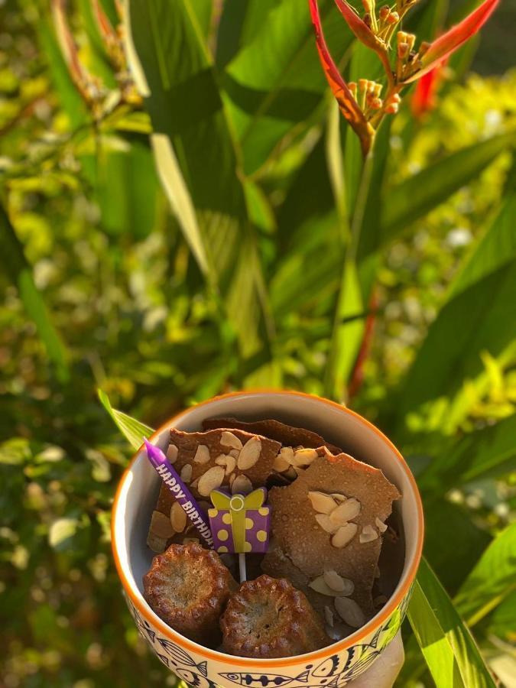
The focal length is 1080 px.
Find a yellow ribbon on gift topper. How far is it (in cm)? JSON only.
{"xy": [238, 511], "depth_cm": 47.1}
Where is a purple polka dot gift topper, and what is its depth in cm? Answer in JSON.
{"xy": [240, 521], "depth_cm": 47.3}
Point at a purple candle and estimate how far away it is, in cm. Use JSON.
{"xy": [179, 491], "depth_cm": 46.5}
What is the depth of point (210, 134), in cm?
60.8
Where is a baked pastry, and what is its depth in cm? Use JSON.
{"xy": [331, 525], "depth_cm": 47.2}
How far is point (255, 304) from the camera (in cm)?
66.4
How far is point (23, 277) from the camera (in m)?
0.665
